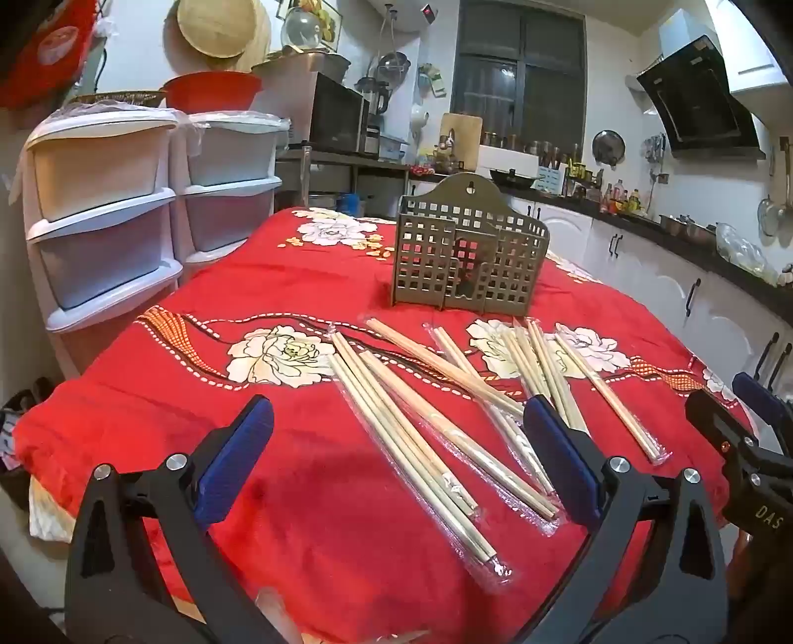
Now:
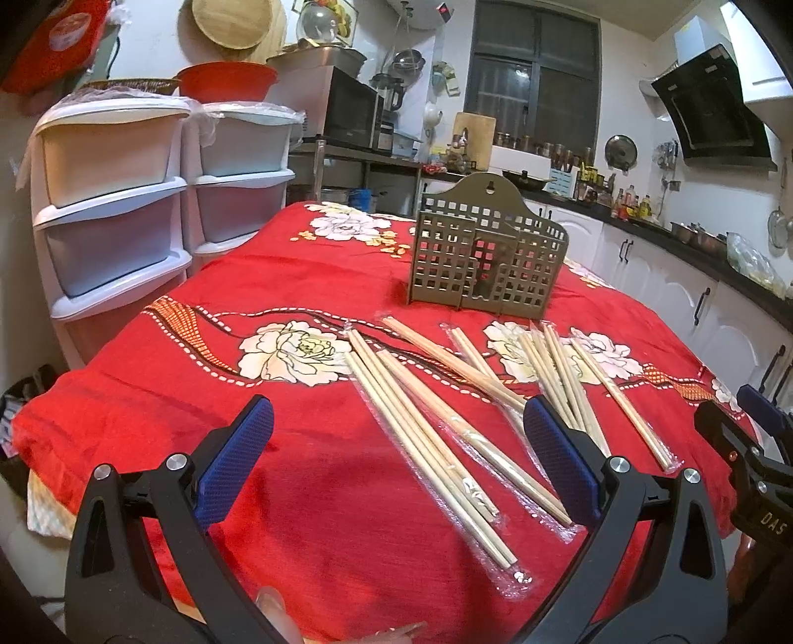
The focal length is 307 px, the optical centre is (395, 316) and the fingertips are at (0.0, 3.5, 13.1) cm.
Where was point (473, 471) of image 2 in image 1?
[452, 466]
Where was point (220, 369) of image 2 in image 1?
[209, 374]
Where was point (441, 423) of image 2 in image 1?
[421, 420]
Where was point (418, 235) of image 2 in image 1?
[399, 237]
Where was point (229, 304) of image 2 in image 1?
[218, 311]
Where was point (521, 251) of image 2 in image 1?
[502, 249]
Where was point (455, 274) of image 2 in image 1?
[437, 275]
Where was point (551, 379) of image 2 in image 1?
[534, 375]
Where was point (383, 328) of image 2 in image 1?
[366, 330]
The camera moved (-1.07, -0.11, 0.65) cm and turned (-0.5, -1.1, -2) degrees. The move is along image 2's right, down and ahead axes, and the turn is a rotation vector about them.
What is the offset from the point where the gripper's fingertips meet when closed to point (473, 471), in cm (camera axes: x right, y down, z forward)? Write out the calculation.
In image 1: (452, 466)
Lens distortion: too large to triangulate
Depth by eye ≈ 15.5 cm
Right of the camera ≈ 4.4 cm
Down from the camera ≈ 8.8 cm
From the fingertips = (right, down, depth) − fingertips = (4.4, 8.8, 15.5) − (0.0, 3.5, 13.1) = (4.4, 5.3, 2.4) cm
Between the fingers? no
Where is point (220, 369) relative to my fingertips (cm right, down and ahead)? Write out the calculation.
In image 1: (209, 374)
Lens distortion: too large to triangulate
Depth by eye ≈ 20.4 cm
Right of the camera ≈ -13.4 cm
Down from the camera ≈ 4.1 cm
From the fingertips = (right, down, depth) − fingertips = (-13.4, 4.1, 20.4) − (0.0, 3.5, 13.1) = (-13.4, 0.6, 7.3) cm
Between the fingers? no
